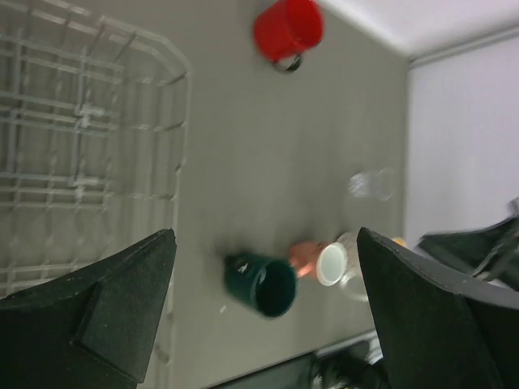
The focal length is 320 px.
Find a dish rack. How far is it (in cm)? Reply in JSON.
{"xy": [94, 87], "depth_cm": 38.7}
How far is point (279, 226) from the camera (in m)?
0.575
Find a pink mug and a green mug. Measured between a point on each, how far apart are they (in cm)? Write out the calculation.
Pink mug: pixel (321, 261), depth ≈ 51.9 cm
Green mug: pixel (274, 281), depth ≈ 51.5 cm
Difference in the image plane ≈ 8.4 cm
Depth difference = 51.9 - 51.5 = 0.4 cm
Straight-line distance = sqrt(difference in the image plane^2 + depth difference^2) = sqrt(8.4^2 + 0.4^2) = 8.4 cm
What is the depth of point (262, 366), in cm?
55.6
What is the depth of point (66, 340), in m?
0.070
